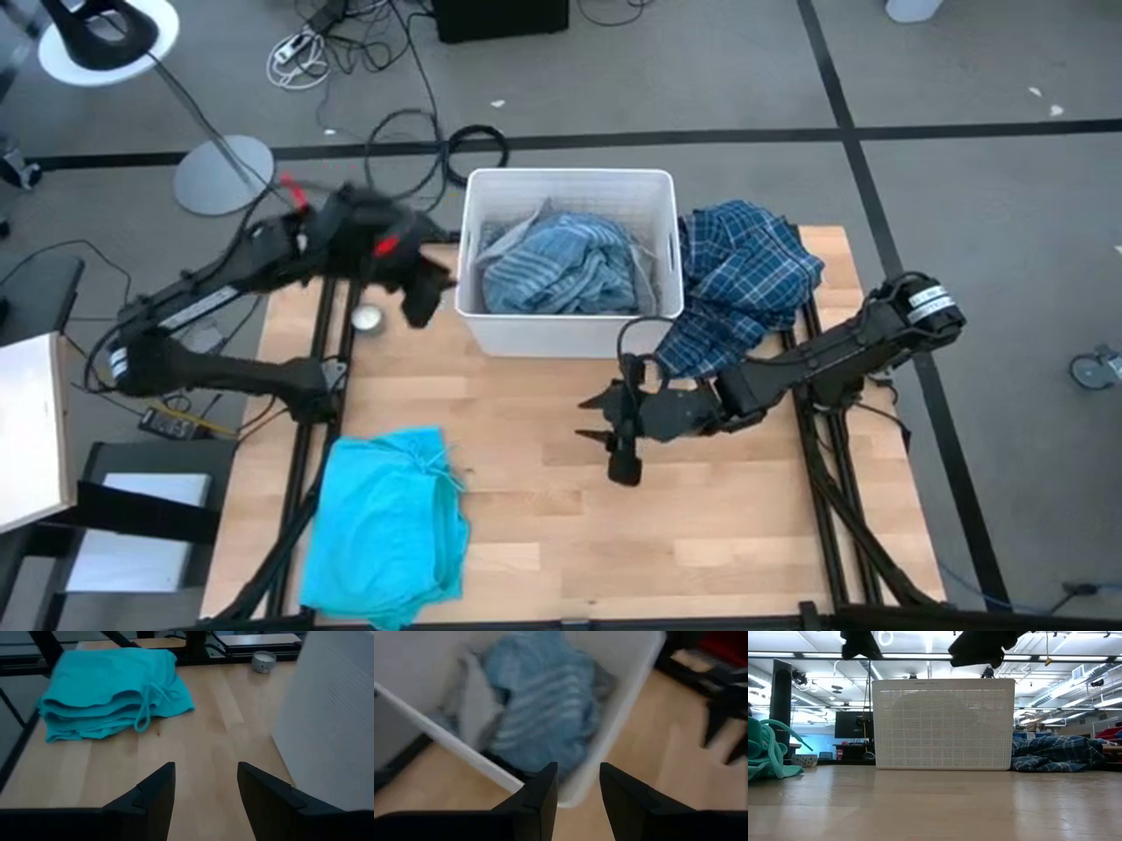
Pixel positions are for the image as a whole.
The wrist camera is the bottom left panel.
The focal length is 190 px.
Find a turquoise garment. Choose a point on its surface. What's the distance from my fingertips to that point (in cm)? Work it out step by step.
Where the fingertips would meet: pixel (207, 769), depth ≈ 10.9 cm
Turquoise garment: pixel (111, 692), depth ≈ 34.3 cm
Forward = object depth − fingertip depth = 34.3 − 10.9 = 23.4 cm
Right of the fingertips ≈ -15.0 cm
Down from the fingertips ≈ -10.1 cm
Total distance = √(forward² + right² + down²) = √(23.4² + (-15.0)² + (-10.1)²) = 29.6 cm
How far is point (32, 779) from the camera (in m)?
0.307
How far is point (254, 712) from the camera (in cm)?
41.7
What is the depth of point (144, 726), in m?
0.367
